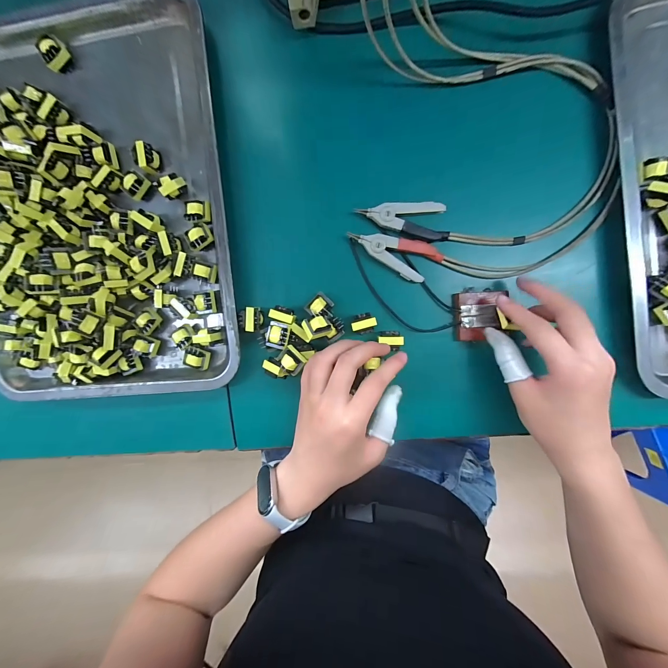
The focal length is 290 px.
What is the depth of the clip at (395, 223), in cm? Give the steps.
Edge pixels: (355, 211), (445, 211)
Actual size ≈ 9.0 cm
Size in the image = 445 - 355 = 90 px
Distance = focal length · actual size / size in the image = 290 · 9.0 / 90 = 29.0 cm
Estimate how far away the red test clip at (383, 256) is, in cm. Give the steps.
Edge pixels: (348, 233), (422, 282)
Actual size ≈ 9.0 cm
Size in the image = √((422 - 348)² + (282 - 233)²) = 89 px
Distance = focal length · actual size / size in the image = 290 · 9.0 / 89 = 29.3 cm
